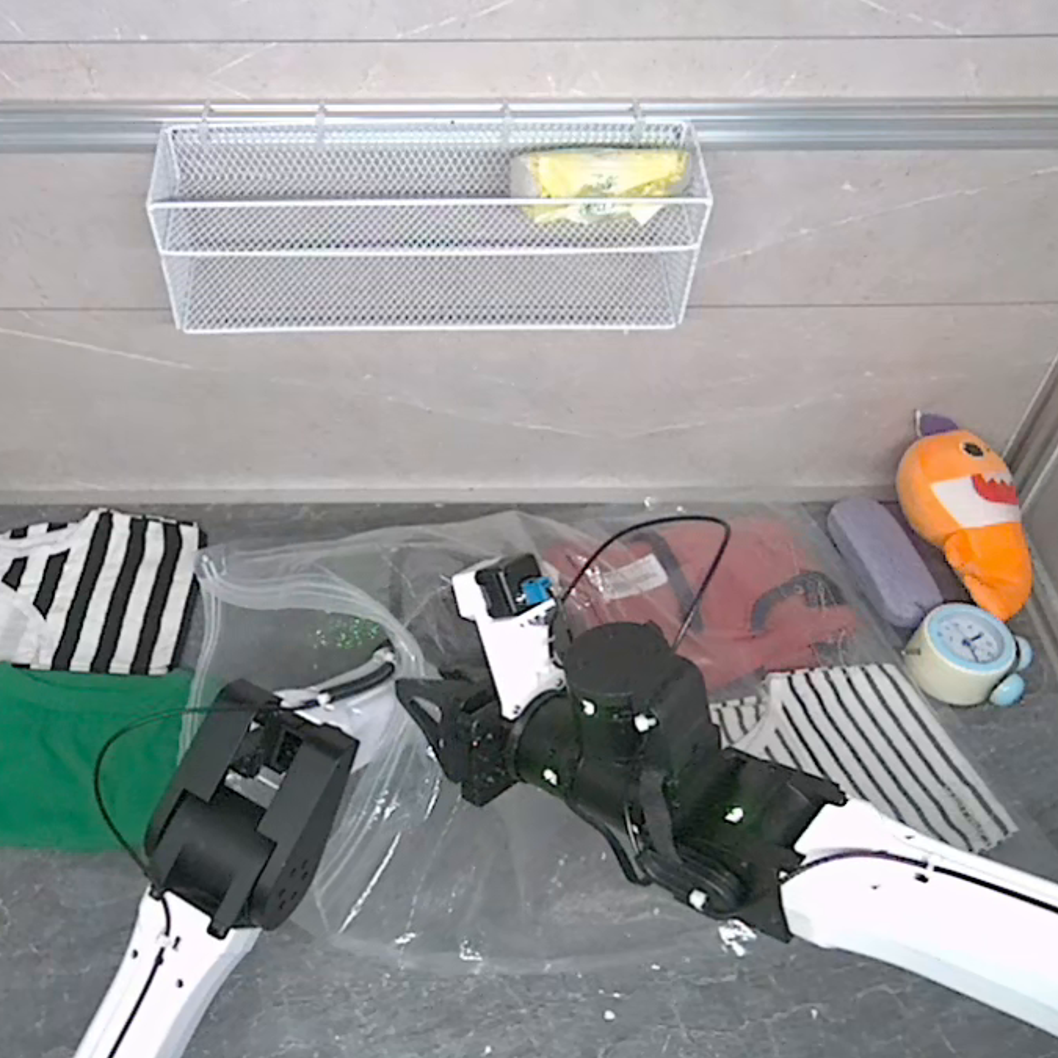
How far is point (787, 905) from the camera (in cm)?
56.7
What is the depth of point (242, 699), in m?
0.714
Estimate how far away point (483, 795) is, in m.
0.694
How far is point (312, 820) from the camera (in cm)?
66.7
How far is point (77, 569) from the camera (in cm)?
115.7
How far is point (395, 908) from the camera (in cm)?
76.7
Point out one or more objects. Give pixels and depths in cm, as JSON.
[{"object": "black white striped tank top", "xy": [104, 588], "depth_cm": 114.3}]
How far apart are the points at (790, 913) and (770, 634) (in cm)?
54.7
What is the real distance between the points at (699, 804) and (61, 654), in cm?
68.4
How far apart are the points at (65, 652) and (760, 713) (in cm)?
65.7
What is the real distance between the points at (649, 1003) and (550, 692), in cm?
33.0
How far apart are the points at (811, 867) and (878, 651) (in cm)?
59.7
